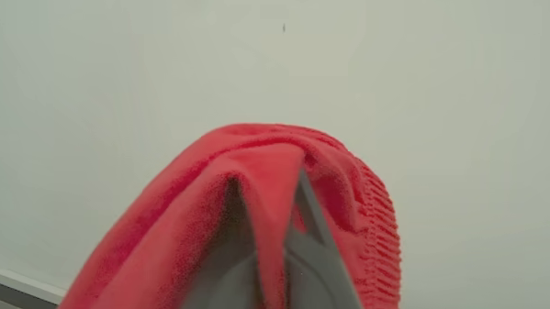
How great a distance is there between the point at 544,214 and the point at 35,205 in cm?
71.4

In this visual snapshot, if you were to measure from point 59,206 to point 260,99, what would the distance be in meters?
0.354

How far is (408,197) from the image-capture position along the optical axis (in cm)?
57.9

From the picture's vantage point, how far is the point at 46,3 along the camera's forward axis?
1.931 feet

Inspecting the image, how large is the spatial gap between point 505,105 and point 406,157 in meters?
0.129

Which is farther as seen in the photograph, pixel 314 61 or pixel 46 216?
pixel 46 216

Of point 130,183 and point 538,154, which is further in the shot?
point 130,183

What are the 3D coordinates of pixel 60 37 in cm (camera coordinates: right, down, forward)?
(-28.2, -15.4, 60.0)

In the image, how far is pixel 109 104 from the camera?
622 mm

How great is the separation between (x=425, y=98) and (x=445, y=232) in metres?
0.179

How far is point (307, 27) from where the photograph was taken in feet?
1.806

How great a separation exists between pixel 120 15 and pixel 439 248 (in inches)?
20.15

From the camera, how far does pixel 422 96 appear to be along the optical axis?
54.0cm

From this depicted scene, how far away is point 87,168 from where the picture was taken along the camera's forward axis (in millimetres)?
655

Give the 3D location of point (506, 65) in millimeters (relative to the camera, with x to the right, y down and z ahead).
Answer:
(263, -102, 505)

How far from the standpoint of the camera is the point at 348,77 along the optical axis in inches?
21.92

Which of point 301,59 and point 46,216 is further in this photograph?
point 46,216

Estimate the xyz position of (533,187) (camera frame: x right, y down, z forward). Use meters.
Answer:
(0.312, 0.040, 0.532)

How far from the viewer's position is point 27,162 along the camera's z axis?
26.43 inches

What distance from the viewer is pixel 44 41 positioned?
1.989 feet

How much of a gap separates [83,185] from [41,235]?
0.122m
